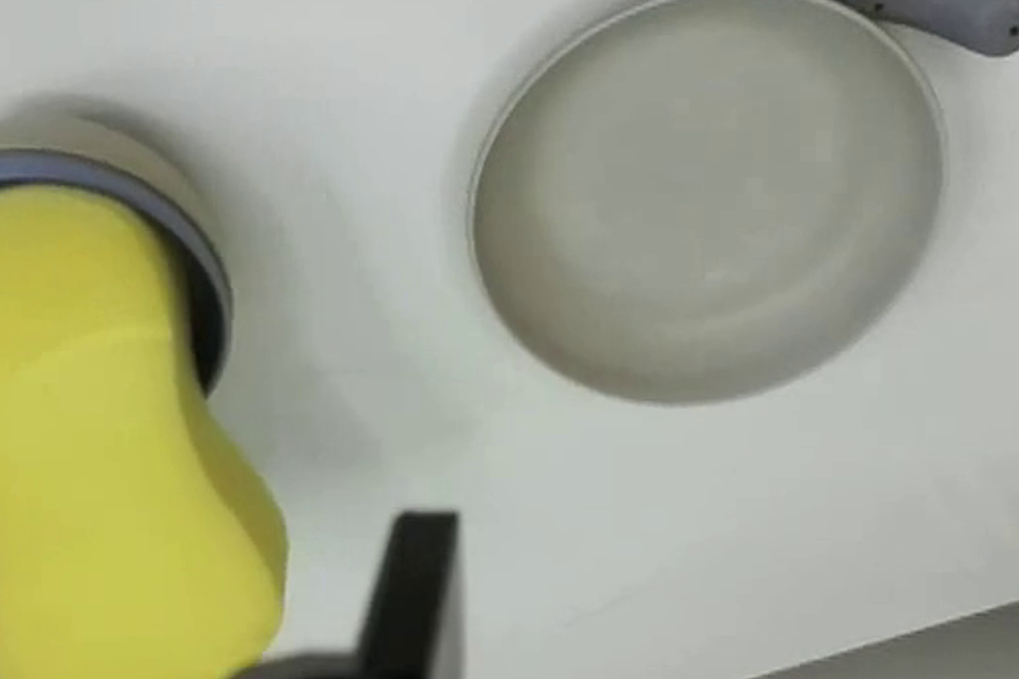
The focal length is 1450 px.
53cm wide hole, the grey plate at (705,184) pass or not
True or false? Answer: True.
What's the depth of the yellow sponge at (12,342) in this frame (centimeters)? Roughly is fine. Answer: 55cm.
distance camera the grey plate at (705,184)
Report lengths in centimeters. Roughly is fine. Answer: 71cm.
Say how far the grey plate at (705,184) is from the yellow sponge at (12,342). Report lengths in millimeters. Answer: 330mm.
